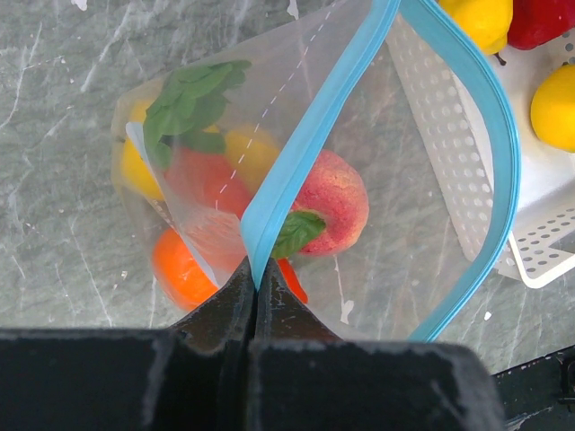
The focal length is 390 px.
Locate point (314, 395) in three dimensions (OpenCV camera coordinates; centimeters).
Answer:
(0.2, 1.4, 3.1)

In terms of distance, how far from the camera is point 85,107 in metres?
0.310

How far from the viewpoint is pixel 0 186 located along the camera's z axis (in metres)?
0.296

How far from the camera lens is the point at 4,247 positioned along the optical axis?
0.983 feet

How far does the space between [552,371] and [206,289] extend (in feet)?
1.480

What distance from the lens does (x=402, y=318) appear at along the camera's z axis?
0.411 m

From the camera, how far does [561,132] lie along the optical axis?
0.402m

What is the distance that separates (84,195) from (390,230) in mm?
286

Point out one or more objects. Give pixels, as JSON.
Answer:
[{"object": "yellow fruit", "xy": [251, 154]}]

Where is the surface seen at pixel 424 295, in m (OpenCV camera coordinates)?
(0.146, 0.086, 0.417)

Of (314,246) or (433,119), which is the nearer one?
(314,246)

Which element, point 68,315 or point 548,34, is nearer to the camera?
point 68,315

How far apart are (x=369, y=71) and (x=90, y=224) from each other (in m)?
0.292

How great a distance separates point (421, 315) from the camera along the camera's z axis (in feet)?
1.369

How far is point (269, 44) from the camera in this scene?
34.2 cm

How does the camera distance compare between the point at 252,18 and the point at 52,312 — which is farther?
the point at 252,18

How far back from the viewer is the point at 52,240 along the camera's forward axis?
309mm

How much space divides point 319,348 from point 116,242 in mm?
326
